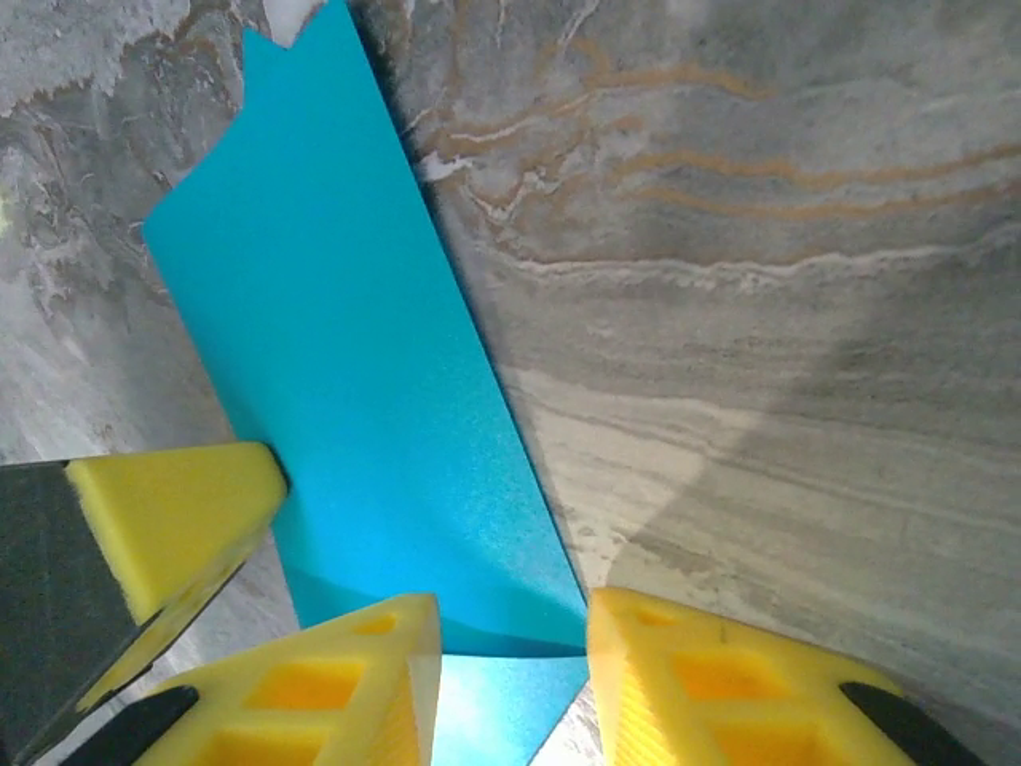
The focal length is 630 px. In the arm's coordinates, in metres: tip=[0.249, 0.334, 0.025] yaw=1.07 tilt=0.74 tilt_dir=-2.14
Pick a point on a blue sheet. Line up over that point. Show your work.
Blue sheet: pixel (295, 248)
Spot straight below the gripper: (549, 595)
Offset right in the image ≈ -0.054 m
Offset up in the image ≈ 0.049 m
Image right, in the arm's axes = (cos(yaw), sin(yaw)) = (cos(1.07), sin(1.07)) = (0.480, 0.877)
Image up, in the arm's axes = (-sin(yaw), cos(yaw)) = (-0.877, 0.480)
Move = offset right × image right + offset up × image up = -0.054 × (0.480, 0.877) + 0.049 × (-0.877, 0.480) = (-0.069, -0.024) m
Target = tip + move = (0.249, 0.334) + (-0.069, -0.024) = (0.180, 0.310) m
Distance to move = √((-0.069)² + (-0.024)²) = 0.073 m
Lined up already (within 0.02 m)? 0.073 ≥ 0.02, so no
